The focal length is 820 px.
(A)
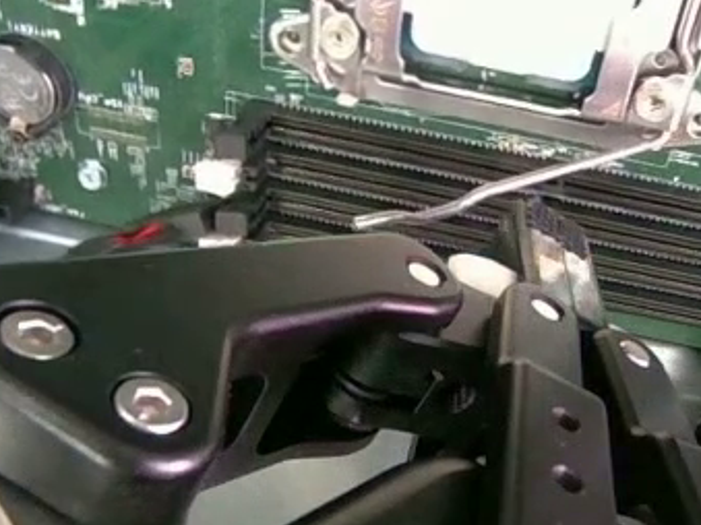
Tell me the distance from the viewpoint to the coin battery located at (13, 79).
0.209 metres

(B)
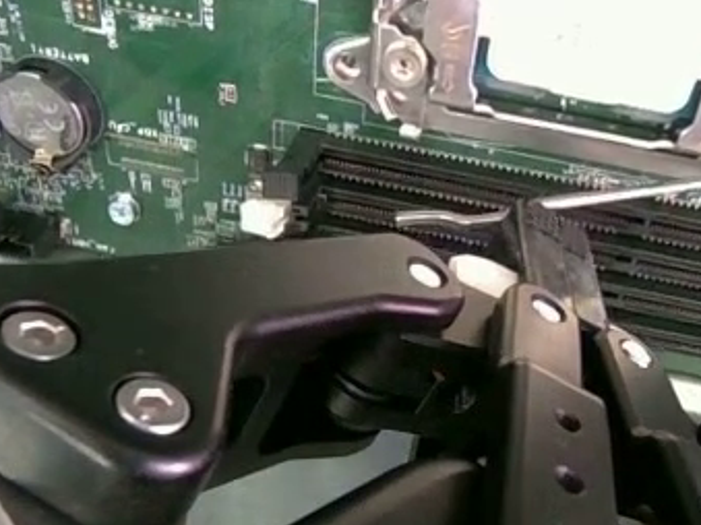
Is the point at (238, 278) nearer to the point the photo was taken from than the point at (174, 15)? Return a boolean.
True

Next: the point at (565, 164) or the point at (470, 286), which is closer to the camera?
The point at (470, 286)

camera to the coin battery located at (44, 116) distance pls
0.189 metres

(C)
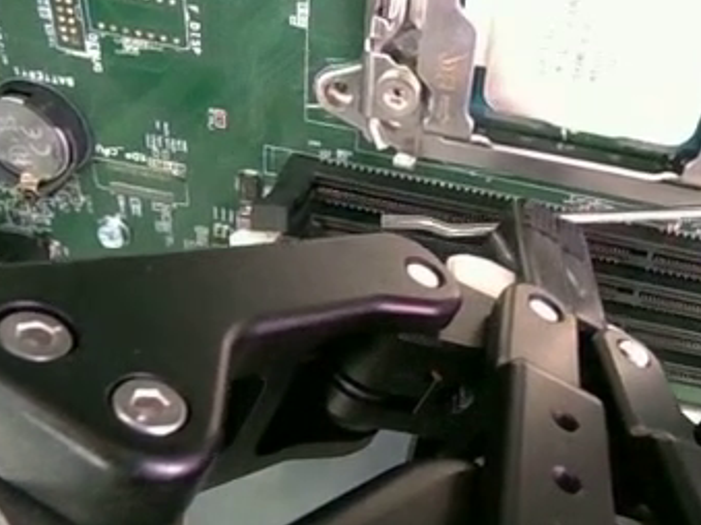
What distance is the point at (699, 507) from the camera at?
0.084 metres

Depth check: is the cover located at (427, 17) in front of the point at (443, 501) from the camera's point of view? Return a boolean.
False

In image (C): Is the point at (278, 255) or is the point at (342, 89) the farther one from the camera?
The point at (342, 89)

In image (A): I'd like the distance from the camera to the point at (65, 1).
0.201 metres

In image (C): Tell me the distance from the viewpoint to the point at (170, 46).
0.168 metres

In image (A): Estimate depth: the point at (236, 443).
0.099 metres

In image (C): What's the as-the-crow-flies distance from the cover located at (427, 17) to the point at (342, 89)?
0.027 metres

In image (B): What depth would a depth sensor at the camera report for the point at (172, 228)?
0.207 metres

